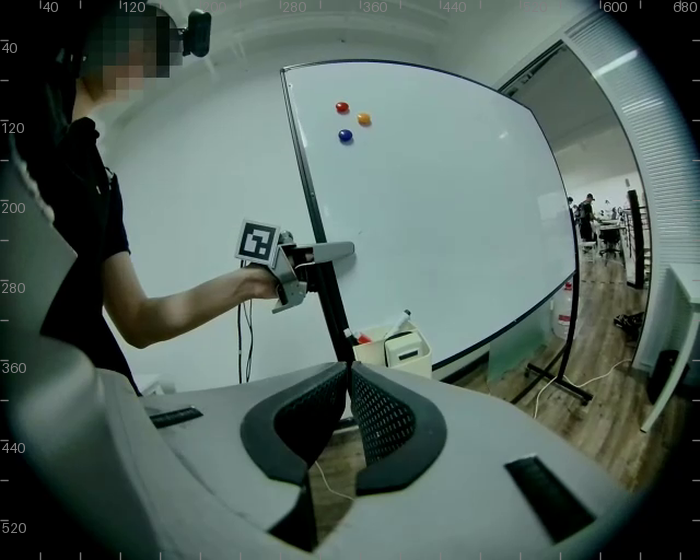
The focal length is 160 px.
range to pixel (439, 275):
315 millimetres
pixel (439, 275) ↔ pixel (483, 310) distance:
162 millimetres
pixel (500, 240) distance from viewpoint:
318 millimetres
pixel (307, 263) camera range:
260 millimetres
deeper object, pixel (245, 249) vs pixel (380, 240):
pixel (380, 240)
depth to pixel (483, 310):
329 millimetres
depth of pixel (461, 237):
315 millimetres
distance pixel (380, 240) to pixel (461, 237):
184 millimetres
